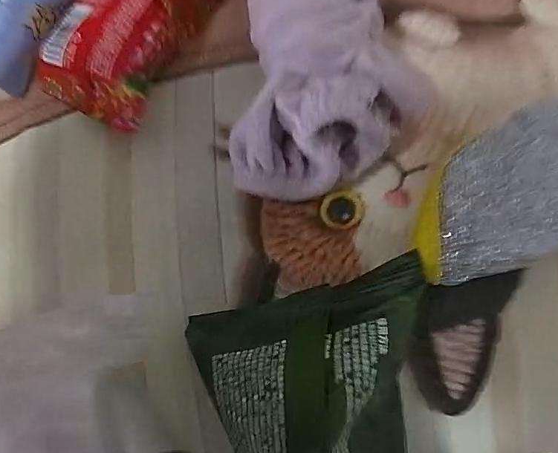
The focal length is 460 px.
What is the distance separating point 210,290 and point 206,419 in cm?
6.0

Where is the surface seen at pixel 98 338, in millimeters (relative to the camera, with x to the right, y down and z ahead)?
(-94, 52, 217)

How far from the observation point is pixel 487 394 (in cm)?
18.0

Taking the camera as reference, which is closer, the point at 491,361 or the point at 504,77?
the point at 491,361

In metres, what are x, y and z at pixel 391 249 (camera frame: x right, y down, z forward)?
(0.048, 0.010, 0.194)

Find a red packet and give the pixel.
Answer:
(132,30)

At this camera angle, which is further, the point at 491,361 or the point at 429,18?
the point at 429,18

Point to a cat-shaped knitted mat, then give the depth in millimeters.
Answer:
(318, 238), 201 millimeters

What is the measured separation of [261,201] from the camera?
8.38 inches

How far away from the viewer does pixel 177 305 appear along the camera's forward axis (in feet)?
0.702

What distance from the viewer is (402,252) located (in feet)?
0.631

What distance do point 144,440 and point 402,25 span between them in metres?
0.243

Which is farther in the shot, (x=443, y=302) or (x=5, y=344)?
(x=5, y=344)

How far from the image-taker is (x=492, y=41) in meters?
0.217

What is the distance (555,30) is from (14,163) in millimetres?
324

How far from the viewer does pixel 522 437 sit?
0.172 metres

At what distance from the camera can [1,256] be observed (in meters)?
0.241

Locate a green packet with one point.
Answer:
(333, 424)

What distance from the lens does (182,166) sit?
228 mm

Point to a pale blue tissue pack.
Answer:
(13, 15)

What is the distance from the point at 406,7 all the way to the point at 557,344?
0.635 ft
